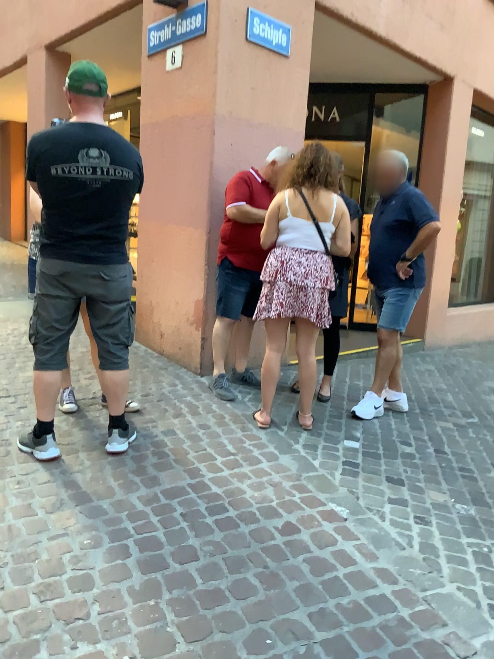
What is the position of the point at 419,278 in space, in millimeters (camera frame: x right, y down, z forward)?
(1108, -283, 3510)

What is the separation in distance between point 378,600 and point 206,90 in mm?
3242

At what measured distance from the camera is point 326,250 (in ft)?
10.1

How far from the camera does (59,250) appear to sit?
2.44 metres

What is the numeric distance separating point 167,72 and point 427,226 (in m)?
2.22

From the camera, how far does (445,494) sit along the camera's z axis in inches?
98.5

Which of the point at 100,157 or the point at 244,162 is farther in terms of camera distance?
the point at 244,162

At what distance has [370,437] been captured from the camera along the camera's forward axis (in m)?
3.09

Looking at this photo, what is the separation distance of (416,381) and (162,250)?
91.0 inches

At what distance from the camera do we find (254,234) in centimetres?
353

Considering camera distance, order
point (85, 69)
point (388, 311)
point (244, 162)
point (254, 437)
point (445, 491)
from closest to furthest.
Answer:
1. point (85, 69)
2. point (445, 491)
3. point (254, 437)
4. point (388, 311)
5. point (244, 162)

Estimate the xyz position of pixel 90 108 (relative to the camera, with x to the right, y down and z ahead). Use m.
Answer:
(-0.66, -0.90, 2.31)

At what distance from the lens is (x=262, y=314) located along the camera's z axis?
121 inches

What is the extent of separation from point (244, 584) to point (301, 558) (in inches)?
9.7

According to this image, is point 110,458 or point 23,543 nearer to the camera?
point 23,543

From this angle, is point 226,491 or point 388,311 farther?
point 388,311

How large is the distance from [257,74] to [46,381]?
8.74ft

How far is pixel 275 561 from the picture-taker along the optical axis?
1881 mm

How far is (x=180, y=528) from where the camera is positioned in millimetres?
2045

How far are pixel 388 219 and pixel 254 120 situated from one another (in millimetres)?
1224

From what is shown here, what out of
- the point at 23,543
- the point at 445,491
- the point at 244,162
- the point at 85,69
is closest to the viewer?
the point at 23,543

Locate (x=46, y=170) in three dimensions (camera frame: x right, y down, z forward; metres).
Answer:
(-0.84, -0.64, 2.31)

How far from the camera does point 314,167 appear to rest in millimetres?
3025
